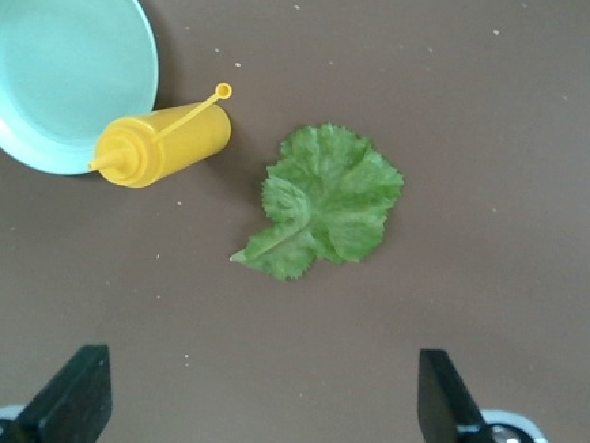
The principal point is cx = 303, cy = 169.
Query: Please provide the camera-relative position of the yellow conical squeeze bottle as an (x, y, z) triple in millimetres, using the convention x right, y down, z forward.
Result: (-101, -14, 329)
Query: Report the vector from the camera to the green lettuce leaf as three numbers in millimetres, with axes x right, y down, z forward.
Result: (22, 21, 458)
